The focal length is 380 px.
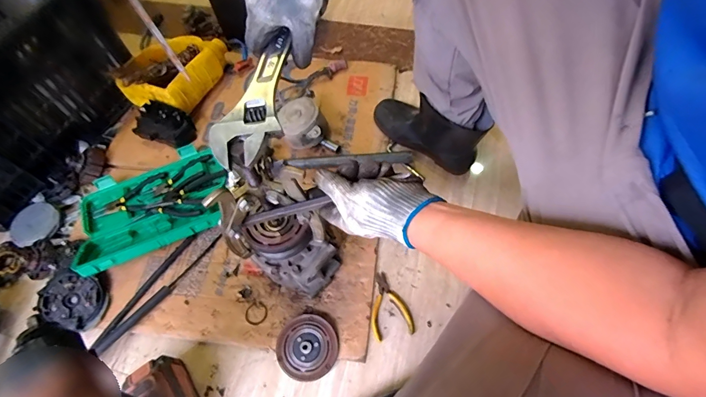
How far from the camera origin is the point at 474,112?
658 millimetres

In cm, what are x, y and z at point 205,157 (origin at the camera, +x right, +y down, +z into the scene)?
(-32.1, -8.9, 82.5)

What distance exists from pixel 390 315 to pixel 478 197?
29.8 cm

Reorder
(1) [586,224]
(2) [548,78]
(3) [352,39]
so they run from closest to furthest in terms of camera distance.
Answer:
1. (1) [586,224]
2. (2) [548,78]
3. (3) [352,39]

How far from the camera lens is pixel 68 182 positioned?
793 millimetres

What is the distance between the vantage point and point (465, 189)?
780 millimetres

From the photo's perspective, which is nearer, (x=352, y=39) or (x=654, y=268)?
(x=654, y=268)

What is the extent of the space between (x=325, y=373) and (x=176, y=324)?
0.904ft

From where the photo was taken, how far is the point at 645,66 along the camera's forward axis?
0.326 metres

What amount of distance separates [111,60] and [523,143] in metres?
0.941

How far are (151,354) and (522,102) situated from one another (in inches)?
27.54

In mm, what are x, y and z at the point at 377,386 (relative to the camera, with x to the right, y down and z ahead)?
(40, 307, 617)

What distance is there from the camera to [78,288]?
0.689 meters

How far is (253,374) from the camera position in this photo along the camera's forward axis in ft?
2.095

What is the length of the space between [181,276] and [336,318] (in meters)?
0.303

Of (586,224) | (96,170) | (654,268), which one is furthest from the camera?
(96,170)

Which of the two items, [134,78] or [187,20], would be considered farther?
[187,20]

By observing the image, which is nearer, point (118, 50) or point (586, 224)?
point (586, 224)

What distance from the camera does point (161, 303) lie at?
686mm

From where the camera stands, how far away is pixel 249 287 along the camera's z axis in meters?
0.700

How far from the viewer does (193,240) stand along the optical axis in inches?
29.22

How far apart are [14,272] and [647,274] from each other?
3.225 ft

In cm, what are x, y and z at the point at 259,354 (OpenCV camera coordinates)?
(-16.1, 26.9, 65.4)
